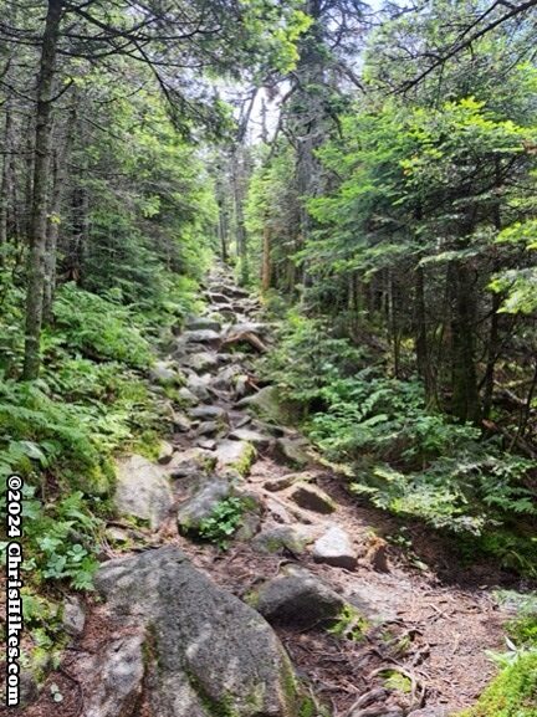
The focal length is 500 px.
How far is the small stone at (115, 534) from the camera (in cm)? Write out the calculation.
Edge pixels: (106, 534), (128, 534)
Real span ≈ 23.2 cm
Span in pixels = 128 - 106 = 22 px
Depth = focal length * real span / span in pixels = 500 * 23.2 / 22 = 527.3 cm
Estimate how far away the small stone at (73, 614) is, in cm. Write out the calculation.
Edge pixels: (74, 595), (74, 637)
Real span ≈ 30.5 cm
Span in pixels = 637 - 595 = 42 px
Depth = focal length * real span / span in pixels = 500 * 30.5 / 42 = 363.1 cm
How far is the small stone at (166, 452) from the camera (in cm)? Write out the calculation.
Edge pixels: (164, 440), (164, 464)
Real span ≈ 36.9 cm
Span in pixels = 464 - 440 = 24 px
Depth = focal length * real span / span in pixels = 500 * 36.9 / 24 = 768.8 cm
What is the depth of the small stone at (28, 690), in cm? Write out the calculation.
Edge pixels: (24, 669), (24, 707)
Real span ≈ 22.6 cm
Span in pixels = 707 - 669 = 38 px
Depth = focal length * real span / span in pixels = 500 * 22.6 / 38 = 297.4 cm
